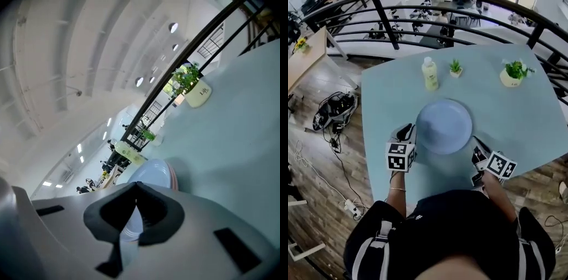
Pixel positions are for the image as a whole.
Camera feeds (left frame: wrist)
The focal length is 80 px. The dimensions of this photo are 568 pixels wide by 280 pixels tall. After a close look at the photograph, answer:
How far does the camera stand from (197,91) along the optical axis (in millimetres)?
276

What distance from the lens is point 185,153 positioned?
23.3 centimetres

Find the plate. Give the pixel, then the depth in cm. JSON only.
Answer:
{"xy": [151, 174], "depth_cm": 26.6}

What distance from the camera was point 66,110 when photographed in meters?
2.47

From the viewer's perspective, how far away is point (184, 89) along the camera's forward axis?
1.006 feet

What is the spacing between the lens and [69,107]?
99.85 inches

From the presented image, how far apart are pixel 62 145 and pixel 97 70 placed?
3237 millimetres

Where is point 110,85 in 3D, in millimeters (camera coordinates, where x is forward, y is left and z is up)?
(4097, 1651, 3096)

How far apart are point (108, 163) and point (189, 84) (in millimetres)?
2694

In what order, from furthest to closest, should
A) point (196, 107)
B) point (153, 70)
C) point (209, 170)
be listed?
1. point (153, 70)
2. point (196, 107)
3. point (209, 170)

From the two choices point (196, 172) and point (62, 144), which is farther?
point (62, 144)

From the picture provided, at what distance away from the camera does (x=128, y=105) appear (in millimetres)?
4938

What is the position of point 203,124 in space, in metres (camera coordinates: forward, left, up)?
(0.230, -0.207, 0.052)

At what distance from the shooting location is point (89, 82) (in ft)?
9.21

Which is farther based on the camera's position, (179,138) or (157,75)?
(157,75)

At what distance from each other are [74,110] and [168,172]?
3.89 metres

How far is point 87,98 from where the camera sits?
334.4 centimetres

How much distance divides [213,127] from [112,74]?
498.4 centimetres
